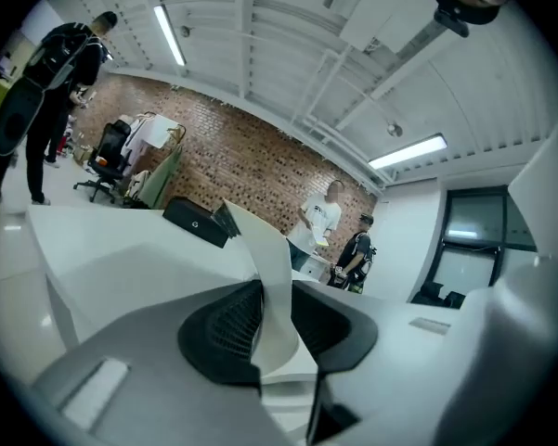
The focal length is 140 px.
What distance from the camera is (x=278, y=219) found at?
88.13 inches

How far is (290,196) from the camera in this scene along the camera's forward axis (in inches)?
88.52

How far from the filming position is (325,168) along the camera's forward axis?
2336 mm

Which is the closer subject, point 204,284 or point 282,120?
point 204,284

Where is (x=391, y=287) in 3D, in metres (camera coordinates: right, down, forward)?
(1.581, 0.932, 1.589)

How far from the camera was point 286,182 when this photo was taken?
2222 mm

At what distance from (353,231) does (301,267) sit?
58.00 inches

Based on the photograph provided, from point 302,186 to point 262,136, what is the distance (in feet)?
3.573

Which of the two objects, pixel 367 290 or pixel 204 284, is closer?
pixel 204 284

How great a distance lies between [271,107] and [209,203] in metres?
2.079

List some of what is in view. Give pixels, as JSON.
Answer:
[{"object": "pale raised leaf", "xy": [272, 251]}]

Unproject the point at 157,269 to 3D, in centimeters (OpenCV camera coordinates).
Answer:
(-19.2, 7.6, 17.5)

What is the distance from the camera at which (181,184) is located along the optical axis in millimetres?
1925

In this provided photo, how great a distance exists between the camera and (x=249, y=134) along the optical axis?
205.5 centimetres

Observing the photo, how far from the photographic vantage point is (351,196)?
247.7cm

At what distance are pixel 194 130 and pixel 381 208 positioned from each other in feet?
12.188

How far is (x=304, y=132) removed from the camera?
7.063 feet

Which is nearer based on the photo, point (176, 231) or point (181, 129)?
point (176, 231)
